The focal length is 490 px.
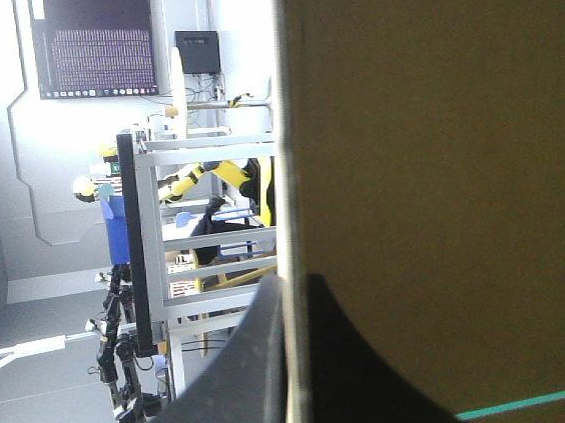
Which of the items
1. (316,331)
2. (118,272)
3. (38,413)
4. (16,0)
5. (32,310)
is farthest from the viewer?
(32,310)

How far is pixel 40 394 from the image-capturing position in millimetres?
3604

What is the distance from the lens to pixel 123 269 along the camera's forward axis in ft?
6.536

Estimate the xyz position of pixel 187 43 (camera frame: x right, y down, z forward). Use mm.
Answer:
(-872, -1553, 4505)

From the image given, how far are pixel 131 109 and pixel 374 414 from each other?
15.723 ft

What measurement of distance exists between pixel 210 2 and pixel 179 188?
6.198 feet

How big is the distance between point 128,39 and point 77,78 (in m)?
0.561

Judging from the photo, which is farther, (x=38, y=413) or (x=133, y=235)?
(x=38, y=413)

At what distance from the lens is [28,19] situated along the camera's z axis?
4.091m

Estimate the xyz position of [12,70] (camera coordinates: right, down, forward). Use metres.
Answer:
(-2.272, -1.195, 4.184)

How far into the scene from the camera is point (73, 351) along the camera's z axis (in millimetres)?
3986

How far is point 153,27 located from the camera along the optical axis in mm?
4386

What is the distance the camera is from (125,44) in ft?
14.286

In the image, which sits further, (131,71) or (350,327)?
(131,71)

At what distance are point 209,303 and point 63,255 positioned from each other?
11.311ft

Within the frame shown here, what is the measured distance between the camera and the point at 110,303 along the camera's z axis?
1916mm

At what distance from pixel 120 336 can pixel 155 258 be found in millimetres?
435

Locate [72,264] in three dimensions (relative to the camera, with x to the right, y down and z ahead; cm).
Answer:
(-199.8, 50.1, 482.7)

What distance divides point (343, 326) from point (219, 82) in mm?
4825

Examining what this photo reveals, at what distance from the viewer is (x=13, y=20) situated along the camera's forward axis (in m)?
4.070

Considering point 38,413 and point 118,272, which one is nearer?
point 118,272

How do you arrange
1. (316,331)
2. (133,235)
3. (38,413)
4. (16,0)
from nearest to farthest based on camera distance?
(316,331) → (133,235) → (38,413) → (16,0)

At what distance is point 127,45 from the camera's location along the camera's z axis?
436.3 centimetres
